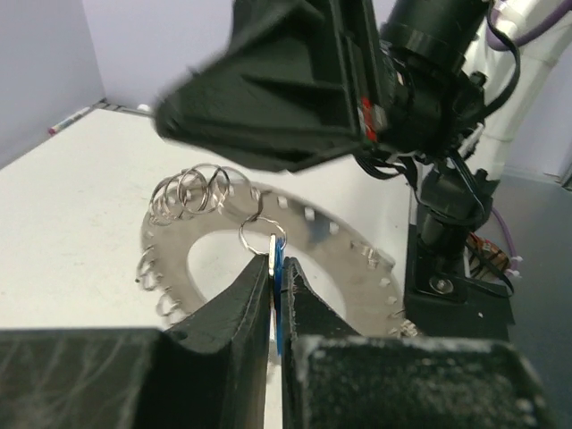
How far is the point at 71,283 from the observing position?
0.494 m

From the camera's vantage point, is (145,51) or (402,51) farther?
(145,51)

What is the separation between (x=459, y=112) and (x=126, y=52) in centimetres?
81.7

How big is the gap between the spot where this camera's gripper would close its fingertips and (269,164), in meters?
0.056

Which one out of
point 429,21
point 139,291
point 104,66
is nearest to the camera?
point 429,21

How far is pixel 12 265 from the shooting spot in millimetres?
513

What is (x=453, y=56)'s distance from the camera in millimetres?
240

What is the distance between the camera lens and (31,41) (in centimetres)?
73.7

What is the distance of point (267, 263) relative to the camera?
133 mm

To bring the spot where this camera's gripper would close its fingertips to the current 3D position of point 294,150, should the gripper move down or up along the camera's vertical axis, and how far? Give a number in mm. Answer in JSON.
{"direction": "up", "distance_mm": 49}

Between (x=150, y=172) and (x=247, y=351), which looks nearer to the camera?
(x=247, y=351)

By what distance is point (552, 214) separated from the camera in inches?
25.79

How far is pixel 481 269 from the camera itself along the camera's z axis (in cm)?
54.6

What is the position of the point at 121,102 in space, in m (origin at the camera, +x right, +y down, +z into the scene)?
(-0.402, -0.275, 0.954)

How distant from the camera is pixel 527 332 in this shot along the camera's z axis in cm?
46.5

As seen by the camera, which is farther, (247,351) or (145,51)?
(145,51)

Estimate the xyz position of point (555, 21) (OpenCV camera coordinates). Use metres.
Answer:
(0.250, -0.179, 0.353)

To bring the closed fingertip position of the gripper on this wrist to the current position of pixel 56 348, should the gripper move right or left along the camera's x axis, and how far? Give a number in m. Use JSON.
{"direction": "left", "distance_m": 0.016}

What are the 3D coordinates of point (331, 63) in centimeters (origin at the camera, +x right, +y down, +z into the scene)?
(2.0, -6.7, 17.1)

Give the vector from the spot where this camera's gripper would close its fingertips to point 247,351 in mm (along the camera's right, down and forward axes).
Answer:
(-4, 8, -75)

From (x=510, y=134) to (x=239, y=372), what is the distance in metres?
0.477

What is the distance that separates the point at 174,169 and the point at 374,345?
2.340 feet

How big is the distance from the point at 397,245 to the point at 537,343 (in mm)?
214

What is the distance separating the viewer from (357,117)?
6.64 inches

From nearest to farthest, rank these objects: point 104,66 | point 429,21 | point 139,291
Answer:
point 429,21, point 139,291, point 104,66

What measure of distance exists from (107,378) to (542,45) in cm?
47.5

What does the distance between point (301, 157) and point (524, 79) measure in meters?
0.347
